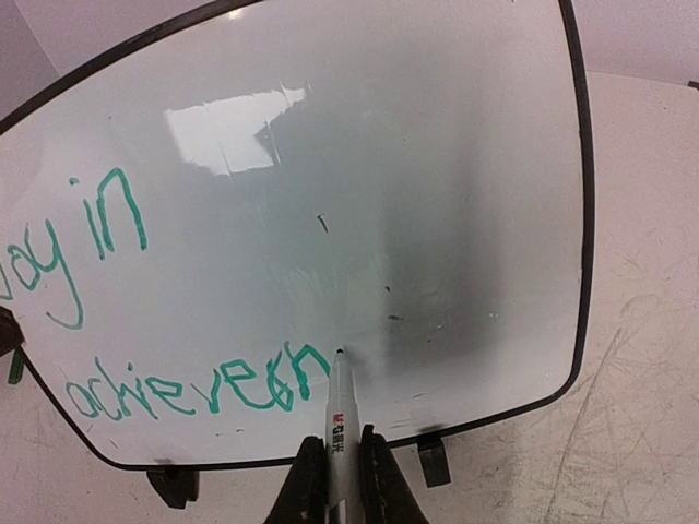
Prompt: How far does the camera sit from the white marker @ (339, 426) in inches? Return JSON.
Response: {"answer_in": 3.9}

Prompt: Check whether the distance from the camera to pixel (45, 236) exceeds 10 in. Return JSON.
Response: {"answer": false}

Prompt: For this image, determine the depth of pixel (291, 436). I need it in inches. Return JSON.
Response: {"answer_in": 7.1}

Prompt: Is it pixel (26, 132) or pixel (616, 395) that's farther from the camera? Return JSON.
Response: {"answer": "pixel (616, 395)"}

Prompt: Say the depth of pixel (571, 204). I need it in inches. Return JSON.
Response: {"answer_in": 5.2}

